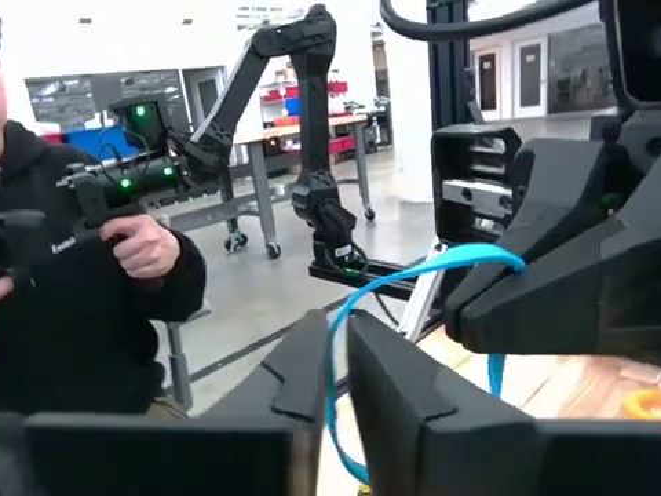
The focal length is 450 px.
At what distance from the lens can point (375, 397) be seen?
8.0cm

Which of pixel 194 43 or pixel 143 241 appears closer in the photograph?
pixel 143 241

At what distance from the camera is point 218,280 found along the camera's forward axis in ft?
10.834

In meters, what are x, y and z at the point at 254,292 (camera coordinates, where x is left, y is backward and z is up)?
(0.521, -2.984, -0.301)

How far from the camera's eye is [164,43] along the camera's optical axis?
465.5cm

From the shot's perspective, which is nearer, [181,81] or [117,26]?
[117,26]

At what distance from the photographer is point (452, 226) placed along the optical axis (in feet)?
0.728

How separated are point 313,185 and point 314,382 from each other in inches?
25.55

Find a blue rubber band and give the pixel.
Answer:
[460,256]

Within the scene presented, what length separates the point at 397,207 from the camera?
444.9 centimetres

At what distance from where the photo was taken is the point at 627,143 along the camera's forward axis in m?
0.151

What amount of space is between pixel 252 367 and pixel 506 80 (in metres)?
4.173

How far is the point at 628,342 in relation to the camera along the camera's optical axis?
0.124 metres

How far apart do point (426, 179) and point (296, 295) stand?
1.946 metres

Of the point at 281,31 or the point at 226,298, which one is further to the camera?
the point at 226,298

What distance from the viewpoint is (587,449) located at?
3.6cm

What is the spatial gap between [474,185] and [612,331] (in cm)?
9.3

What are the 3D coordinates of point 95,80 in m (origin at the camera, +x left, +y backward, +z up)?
(2.366, -4.292, 1.688)
